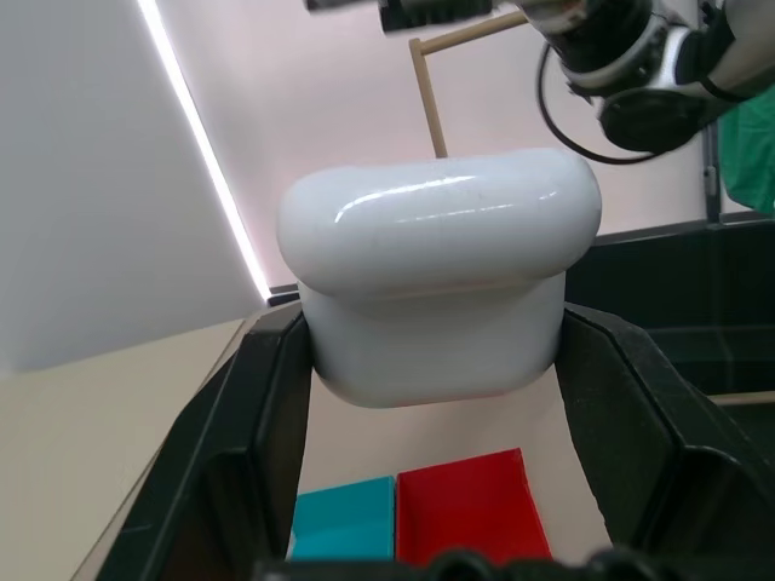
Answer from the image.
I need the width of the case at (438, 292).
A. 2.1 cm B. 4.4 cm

B

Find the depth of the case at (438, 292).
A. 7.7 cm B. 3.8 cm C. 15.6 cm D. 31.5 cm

A

